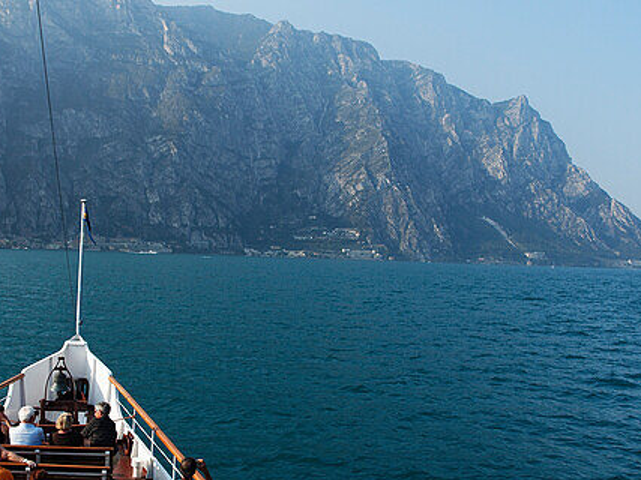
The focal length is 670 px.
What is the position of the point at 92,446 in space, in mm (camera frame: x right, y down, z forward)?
(-3861, 3513, 10434)

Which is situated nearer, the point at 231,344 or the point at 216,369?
the point at 216,369

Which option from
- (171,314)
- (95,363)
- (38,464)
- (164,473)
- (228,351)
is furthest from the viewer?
(171,314)

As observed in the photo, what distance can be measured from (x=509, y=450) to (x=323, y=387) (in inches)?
366

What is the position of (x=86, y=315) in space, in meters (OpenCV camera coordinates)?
(-18.58, 6.19, 49.79)

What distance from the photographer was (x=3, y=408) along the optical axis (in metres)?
12.6

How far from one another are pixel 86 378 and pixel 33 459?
7902mm

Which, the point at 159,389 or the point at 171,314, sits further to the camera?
the point at 171,314

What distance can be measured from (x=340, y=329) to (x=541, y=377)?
55.9 feet

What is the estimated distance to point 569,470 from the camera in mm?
20359

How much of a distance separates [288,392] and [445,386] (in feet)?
25.5

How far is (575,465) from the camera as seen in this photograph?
822 inches

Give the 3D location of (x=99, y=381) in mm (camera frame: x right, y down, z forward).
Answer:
(-5663, 3679, 15988)

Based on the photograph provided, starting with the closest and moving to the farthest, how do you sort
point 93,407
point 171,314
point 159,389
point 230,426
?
point 93,407 < point 230,426 < point 159,389 < point 171,314

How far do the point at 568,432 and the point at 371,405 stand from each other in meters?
7.00

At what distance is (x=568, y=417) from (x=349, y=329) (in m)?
23.8

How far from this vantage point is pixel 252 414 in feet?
78.4

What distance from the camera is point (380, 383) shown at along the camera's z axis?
30.8m

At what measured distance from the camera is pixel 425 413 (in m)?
25.9

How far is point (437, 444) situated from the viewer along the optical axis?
71.4 ft

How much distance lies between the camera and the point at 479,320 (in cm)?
6111

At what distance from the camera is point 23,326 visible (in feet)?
145
